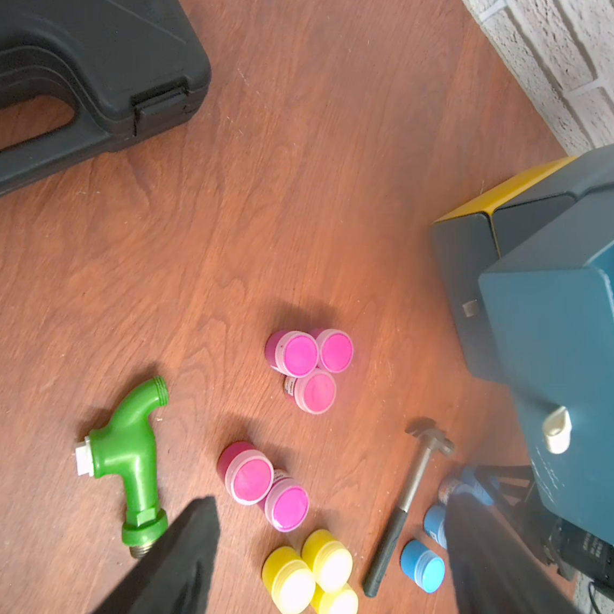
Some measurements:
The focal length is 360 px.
Operator: Q: lateral offset of the green pipe fitting seen at (118, 447) from the end effector's fingertips.
(1) right: 13.4 centimetres
(2) left: 13.4 centimetres
Robot: (2) left: 13.4 centimetres
Operator: What forward advance puts the fingertips level with the green pipe fitting seen at (118, 447)?
(1) 10.0 centimetres
(2) 3.0 centimetres
(3) 18.1 centimetres
(4) 5.5 centimetres
Robot: (1) 10.0 centimetres
